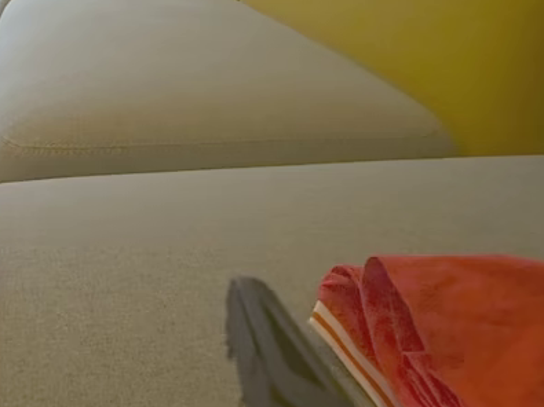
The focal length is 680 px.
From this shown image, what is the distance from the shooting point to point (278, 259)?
0.42 m

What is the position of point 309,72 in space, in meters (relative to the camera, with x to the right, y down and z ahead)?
(0.046, -0.181, 0.985)

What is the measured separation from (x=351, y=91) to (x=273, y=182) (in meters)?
0.43

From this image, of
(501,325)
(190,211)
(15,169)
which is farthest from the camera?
(15,169)

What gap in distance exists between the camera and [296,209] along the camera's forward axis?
487mm

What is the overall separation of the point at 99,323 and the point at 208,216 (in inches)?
5.78

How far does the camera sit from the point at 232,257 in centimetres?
41.2

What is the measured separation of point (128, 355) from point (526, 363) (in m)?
0.17

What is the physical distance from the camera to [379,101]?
906 millimetres

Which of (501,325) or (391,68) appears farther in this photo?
(391,68)

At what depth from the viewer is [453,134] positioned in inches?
36.91

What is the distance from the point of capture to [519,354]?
304mm

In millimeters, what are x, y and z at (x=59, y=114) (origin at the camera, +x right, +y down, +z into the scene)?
(-239, -104, 748)

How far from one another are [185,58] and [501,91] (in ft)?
1.33

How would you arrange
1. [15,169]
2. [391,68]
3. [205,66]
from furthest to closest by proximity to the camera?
[391,68] → [205,66] → [15,169]

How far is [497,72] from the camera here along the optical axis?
87.6 centimetres

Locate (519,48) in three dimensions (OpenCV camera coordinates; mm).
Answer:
(267, -171, 851)

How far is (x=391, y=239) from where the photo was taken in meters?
0.45

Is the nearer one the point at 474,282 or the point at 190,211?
the point at 474,282

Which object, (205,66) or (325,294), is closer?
(325,294)

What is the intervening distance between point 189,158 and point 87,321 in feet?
1.42

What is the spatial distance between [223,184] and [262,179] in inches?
1.31

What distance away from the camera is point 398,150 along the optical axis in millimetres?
858
